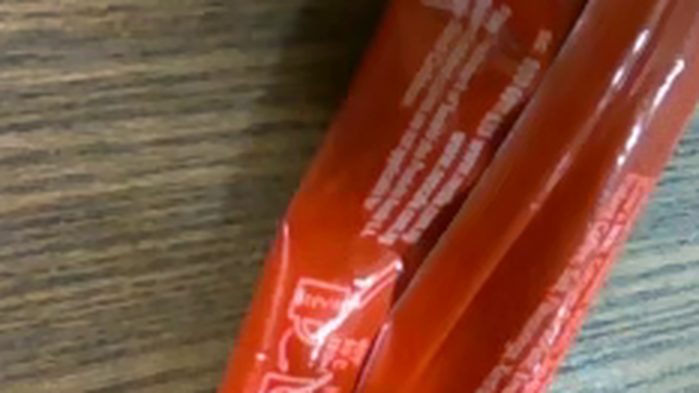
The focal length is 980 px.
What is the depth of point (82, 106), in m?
0.072
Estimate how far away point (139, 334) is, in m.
0.080
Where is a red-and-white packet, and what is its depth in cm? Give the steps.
Pixel: (541, 67)
Edge pixels: (341, 117), (607, 262)
Size in the image = sqrt((607 - 341)^2 + (262 - 117)^2) = 303 px
Actual size ≈ 2.6 cm
Depth = focal length * actual size / size in the image = 980 * 2.6 / 303 = 8.4 cm
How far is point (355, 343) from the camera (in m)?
0.083
